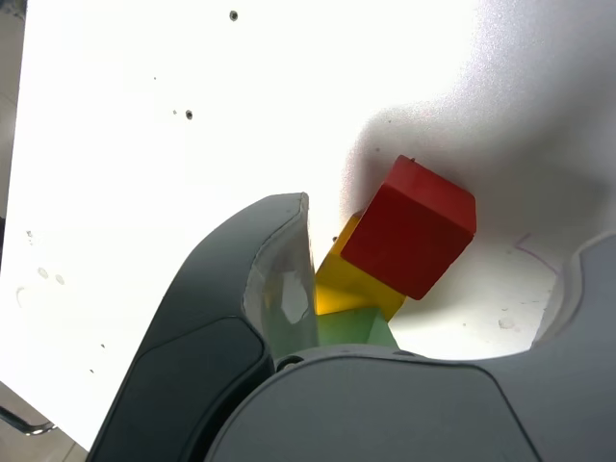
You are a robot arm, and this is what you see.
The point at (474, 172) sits 16.7 centimetres from the camera.
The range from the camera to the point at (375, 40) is 15.8 centimetres.
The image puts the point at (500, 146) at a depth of 15.9 centimetres.
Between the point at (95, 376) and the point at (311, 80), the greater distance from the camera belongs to the point at (95, 376).
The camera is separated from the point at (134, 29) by 19.8 centimetres.
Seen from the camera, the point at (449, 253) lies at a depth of 14.4 centimetres.
